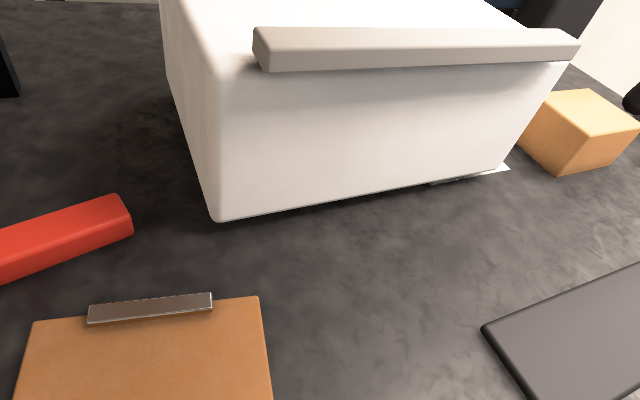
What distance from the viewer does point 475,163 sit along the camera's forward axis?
732mm

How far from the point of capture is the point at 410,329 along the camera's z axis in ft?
1.765

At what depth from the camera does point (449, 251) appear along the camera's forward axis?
65.3cm

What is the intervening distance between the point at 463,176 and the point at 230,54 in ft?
1.830

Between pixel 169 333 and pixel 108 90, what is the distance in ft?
1.835

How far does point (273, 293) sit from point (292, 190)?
150 mm

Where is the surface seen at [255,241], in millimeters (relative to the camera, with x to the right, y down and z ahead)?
(-99, 63, 594)

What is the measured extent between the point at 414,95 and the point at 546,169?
0.513 meters

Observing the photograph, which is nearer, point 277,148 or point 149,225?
point 277,148

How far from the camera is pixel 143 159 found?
67.1 centimetres

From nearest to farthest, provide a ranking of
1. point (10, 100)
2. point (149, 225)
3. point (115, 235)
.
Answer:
point (115, 235)
point (149, 225)
point (10, 100)

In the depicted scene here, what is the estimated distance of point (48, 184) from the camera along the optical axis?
1.959 ft

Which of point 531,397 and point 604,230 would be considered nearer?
point 531,397

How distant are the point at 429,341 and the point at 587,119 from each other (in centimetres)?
62.6

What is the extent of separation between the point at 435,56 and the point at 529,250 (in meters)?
0.417

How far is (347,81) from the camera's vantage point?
469 millimetres

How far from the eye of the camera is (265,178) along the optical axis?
533 mm

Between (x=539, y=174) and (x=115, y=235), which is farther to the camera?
(x=539, y=174)

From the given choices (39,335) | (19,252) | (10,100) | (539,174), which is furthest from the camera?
(539,174)

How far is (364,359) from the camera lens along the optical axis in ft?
1.629

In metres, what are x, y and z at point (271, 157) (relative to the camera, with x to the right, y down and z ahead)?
(-0.064, -0.056, 0.509)

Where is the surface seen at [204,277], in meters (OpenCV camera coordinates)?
(-0.159, 0.107, 0.536)

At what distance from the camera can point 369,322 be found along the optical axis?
0.534m
